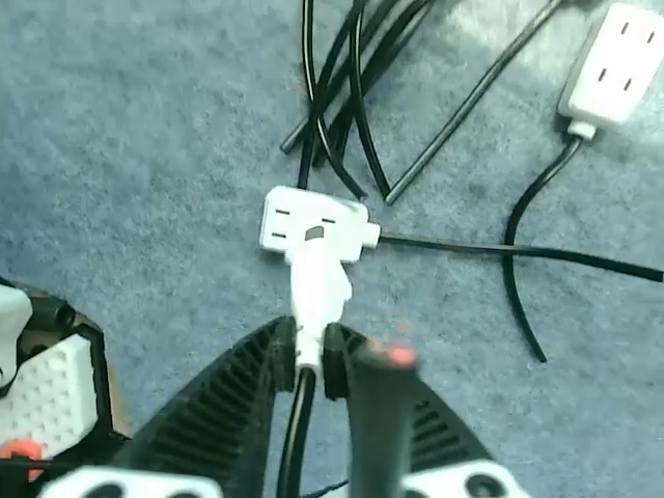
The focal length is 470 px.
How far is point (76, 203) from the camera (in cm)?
24.2
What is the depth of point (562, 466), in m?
0.253
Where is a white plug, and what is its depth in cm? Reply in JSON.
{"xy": [292, 210], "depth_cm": 21.5}
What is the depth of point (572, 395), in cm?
24.7
